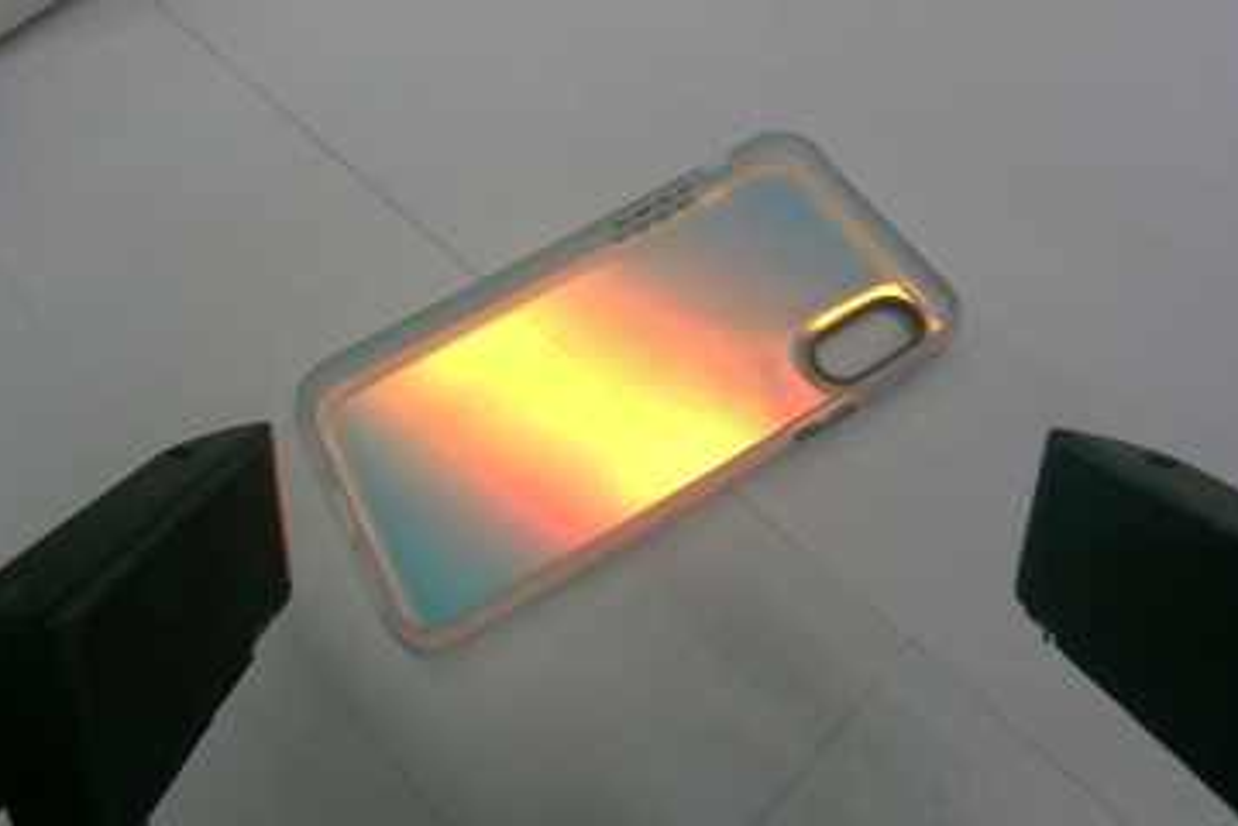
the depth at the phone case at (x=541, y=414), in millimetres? Around 181 millimetres.
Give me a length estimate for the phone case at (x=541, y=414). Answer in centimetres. around 15.5 centimetres
